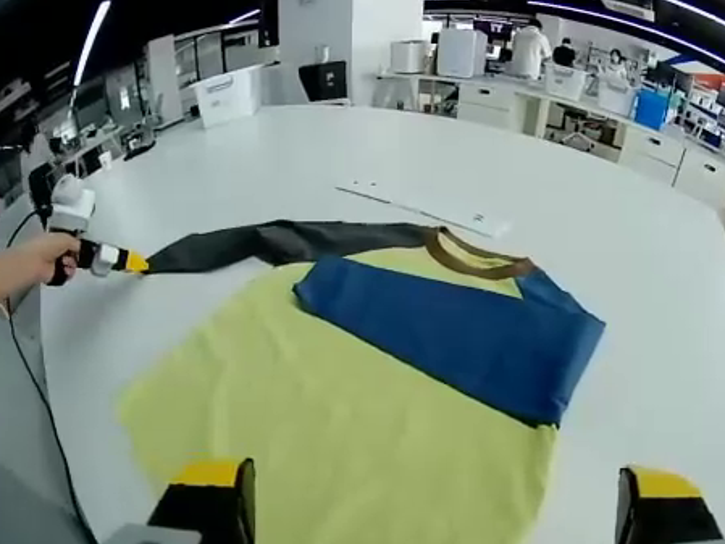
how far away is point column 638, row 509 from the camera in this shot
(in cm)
~5.0cm

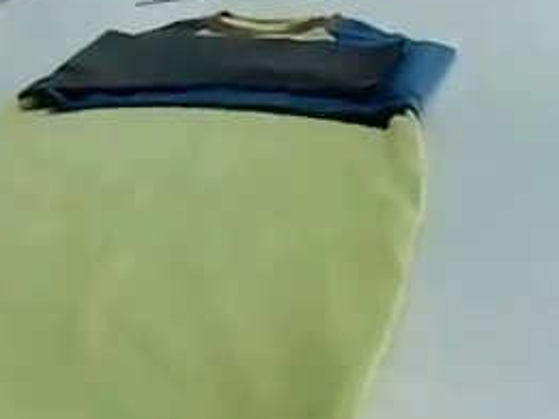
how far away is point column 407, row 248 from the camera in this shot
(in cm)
~17.6cm

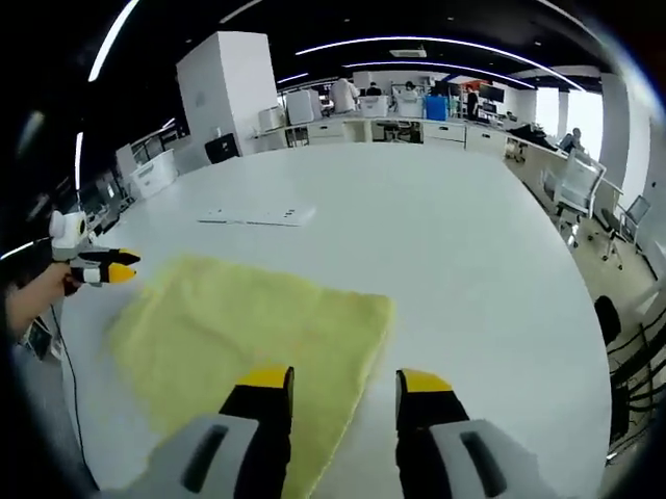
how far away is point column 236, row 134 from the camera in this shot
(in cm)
~205.2cm

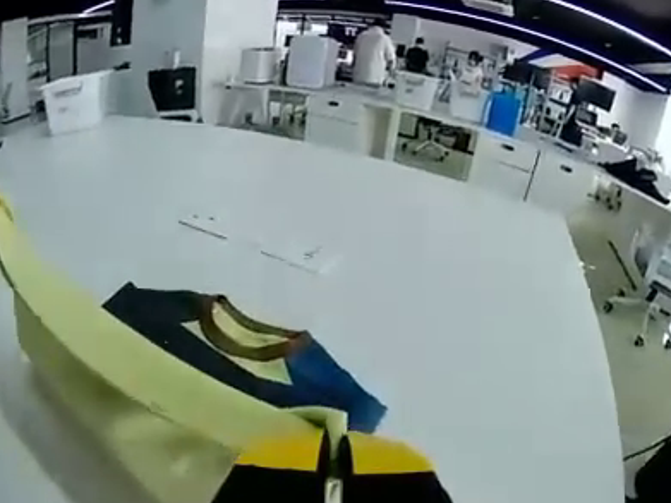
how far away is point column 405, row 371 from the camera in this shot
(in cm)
~37.0cm

